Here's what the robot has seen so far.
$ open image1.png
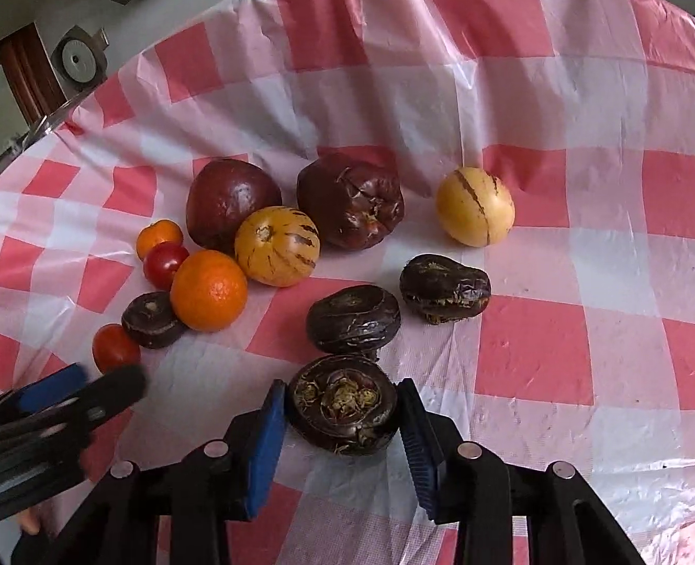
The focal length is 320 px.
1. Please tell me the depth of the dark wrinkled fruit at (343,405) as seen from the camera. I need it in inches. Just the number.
4.0
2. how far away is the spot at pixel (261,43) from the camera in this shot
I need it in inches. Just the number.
6.0
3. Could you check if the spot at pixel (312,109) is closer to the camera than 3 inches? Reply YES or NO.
NO.
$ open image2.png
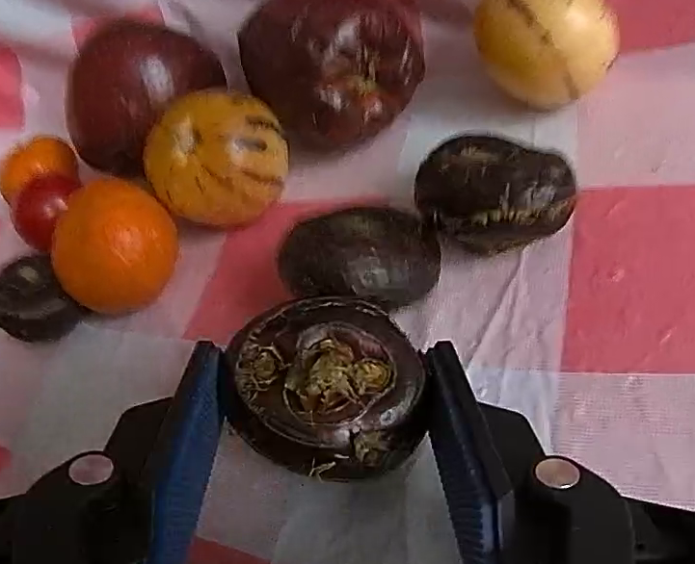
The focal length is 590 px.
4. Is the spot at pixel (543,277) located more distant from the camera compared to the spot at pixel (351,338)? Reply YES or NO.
YES.
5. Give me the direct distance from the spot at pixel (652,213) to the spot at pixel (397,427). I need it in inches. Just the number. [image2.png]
3.6
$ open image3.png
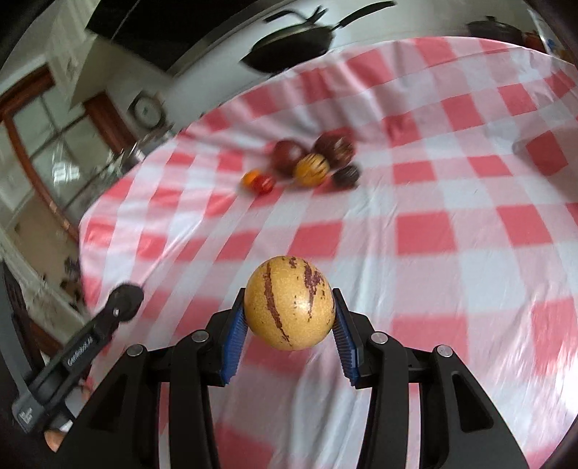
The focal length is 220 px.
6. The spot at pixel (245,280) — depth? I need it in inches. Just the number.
9.3
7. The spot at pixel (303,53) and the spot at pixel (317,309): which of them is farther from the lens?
spot at pixel (303,53)
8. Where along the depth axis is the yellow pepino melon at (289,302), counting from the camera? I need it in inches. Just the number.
3.5
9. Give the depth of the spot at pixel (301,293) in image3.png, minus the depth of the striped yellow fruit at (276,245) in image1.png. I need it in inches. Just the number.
-2.6
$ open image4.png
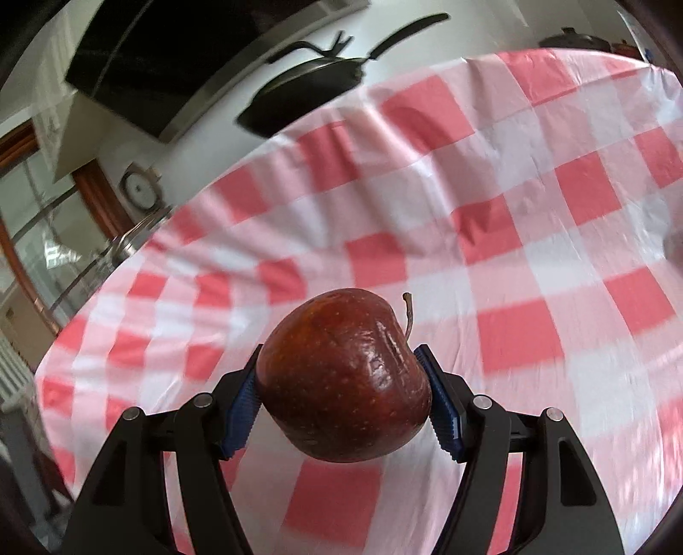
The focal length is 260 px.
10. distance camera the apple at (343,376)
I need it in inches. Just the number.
2.9
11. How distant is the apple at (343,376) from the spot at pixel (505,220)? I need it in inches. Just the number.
8.0
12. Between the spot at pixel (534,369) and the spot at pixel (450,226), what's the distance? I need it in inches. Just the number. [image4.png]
5.6
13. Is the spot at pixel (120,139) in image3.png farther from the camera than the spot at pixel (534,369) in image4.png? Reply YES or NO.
YES.
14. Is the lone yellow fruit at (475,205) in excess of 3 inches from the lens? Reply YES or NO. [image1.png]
YES.
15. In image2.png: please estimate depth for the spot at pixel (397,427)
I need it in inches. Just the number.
4.1
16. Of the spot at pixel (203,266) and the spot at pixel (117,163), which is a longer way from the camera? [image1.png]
spot at pixel (117,163)
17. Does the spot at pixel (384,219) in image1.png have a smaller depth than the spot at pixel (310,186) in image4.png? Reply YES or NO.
YES.
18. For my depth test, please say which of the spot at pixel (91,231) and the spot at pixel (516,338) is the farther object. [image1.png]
spot at pixel (91,231)
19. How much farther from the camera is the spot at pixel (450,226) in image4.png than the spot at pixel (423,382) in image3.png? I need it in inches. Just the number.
6.2
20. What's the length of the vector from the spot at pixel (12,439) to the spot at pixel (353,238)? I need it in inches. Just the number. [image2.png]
5.8
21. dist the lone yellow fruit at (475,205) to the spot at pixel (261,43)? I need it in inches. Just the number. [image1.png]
6.2
